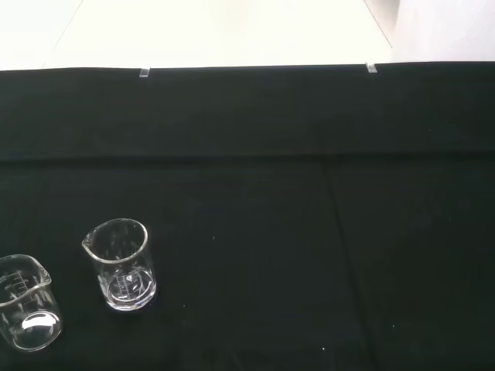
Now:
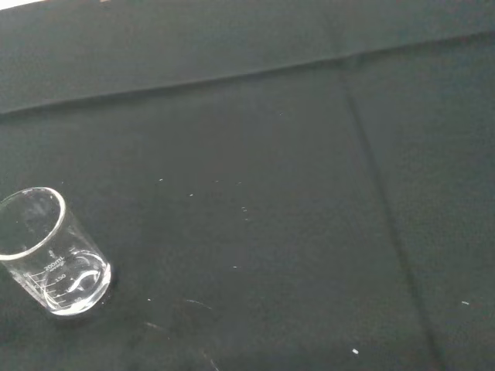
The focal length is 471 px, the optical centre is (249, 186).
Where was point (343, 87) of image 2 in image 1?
[324, 176]
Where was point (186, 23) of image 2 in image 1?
[209, 110]
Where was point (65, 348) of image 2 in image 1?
[125, 332]
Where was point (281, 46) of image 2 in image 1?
[280, 139]
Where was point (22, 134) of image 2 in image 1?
[82, 177]
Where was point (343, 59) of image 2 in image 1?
[324, 156]
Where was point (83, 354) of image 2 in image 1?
[139, 337]
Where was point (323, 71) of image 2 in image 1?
[310, 162]
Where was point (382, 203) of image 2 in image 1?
[346, 259]
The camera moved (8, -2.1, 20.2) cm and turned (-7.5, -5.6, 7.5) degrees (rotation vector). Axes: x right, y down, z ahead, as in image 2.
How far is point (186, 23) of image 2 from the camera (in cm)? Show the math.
Same point in image 1: (209, 110)
Lens distortion: small
With the camera's turn undone = (209, 110) rotated by (7.5, 5.6, -7.5) degrees = (241, 49)
Shift in x = 241 - 186 = 55 px
Pixels from centre = 241 - 249 = -8 px
Depth = (focal length × move right - pixels from centre × move ahead) / shift = (471 × 8 - (-8) × 20.2) / 55 = (3768 - (-161.6)) / 55 = 3929.6 / 55 = 71.4 cm
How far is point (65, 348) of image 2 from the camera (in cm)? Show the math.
Same point in image 1: (125, 332)
Lens distortion: small
With the camera's turn undone = (125, 332) rotated by (7.5, 5.6, -7.5) degrees = (191, 276)
Shift in x = 191 - 65 = 126 px
Pixels from centre = 191 - 249 = -58 px
Depth = (focal length × move right - pixels from centre × move ahead) / shift = (471 × 8 - (-58) × 20.2) / 126 = (3768 - (-1171.6)) / 126 = 4939.6 / 126 = 39.2 cm
